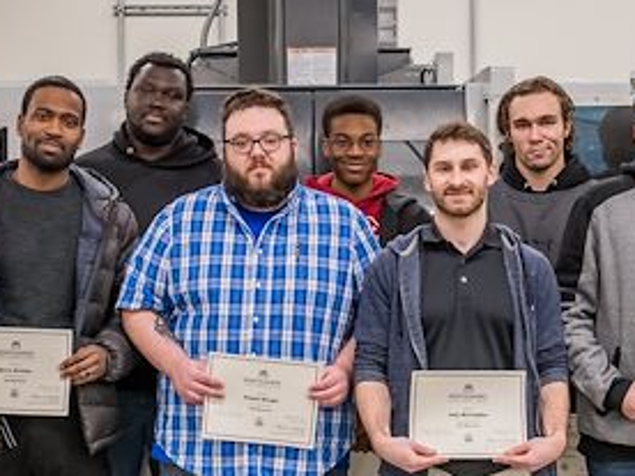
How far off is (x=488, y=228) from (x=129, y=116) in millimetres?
1125

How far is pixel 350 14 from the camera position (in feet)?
16.4

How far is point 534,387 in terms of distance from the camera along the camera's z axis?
10.1 feet

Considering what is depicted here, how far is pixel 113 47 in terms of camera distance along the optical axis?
7618 millimetres

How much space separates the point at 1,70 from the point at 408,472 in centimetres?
517

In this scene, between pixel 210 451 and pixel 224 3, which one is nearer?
pixel 210 451

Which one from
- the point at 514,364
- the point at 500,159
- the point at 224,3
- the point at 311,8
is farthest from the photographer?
the point at 224,3

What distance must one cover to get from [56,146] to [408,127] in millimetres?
1665

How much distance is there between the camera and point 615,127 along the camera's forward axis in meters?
4.28

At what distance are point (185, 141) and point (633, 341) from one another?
4.57 feet

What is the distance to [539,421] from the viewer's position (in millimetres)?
3098

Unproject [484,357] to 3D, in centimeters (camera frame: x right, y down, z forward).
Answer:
(37, 27, 304)

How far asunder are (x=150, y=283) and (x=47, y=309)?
280 mm

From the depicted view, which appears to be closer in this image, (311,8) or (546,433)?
(546,433)

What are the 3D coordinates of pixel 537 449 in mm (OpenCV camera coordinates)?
(487, 470, 2998)

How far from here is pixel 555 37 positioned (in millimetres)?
7685

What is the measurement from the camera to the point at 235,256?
315 cm

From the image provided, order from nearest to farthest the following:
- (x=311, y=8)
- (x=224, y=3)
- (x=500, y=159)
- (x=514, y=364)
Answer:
(x=514, y=364), (x=500, y=159), (x=311, y=8), (x=224, y=3)

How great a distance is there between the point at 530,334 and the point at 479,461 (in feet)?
1.01

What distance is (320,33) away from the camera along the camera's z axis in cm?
494

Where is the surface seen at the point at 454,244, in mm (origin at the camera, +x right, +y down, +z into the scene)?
(313, 16, 3107)

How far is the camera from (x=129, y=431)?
11.5 feet

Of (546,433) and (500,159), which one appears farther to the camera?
(500,159)
